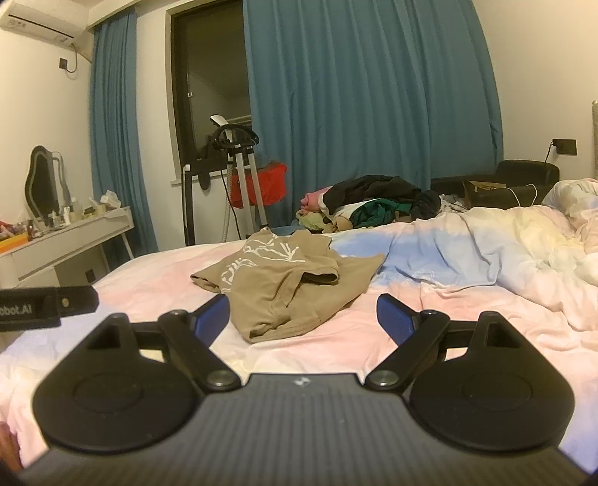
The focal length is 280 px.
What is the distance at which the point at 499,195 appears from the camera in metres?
1.037

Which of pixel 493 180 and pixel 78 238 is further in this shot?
pixel 493 180

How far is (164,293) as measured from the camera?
525 millimetres

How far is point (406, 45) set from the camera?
1.468 meters

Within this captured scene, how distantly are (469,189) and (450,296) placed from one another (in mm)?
1216

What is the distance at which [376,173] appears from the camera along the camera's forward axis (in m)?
1.719

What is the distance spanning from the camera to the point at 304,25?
1.455 meters

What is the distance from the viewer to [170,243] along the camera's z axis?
76.02 inches

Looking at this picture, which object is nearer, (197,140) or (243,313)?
(243,313)

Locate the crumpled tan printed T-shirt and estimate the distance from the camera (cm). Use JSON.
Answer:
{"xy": [287, 280], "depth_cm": 50.0}

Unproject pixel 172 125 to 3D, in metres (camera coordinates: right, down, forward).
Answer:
(-0.961, -0.785, 1.755)

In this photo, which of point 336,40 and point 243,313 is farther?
point 336,40

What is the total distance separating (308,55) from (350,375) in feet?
6.120

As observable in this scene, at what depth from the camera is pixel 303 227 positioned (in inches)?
61.03

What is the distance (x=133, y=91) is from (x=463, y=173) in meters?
2.484

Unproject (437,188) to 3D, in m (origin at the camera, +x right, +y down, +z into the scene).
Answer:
(0.872, -0.293, 1.664)

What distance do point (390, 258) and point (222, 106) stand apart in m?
1.749

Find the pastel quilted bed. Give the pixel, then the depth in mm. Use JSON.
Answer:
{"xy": [467, 262], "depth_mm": 483}

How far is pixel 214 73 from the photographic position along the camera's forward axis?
1.733 m
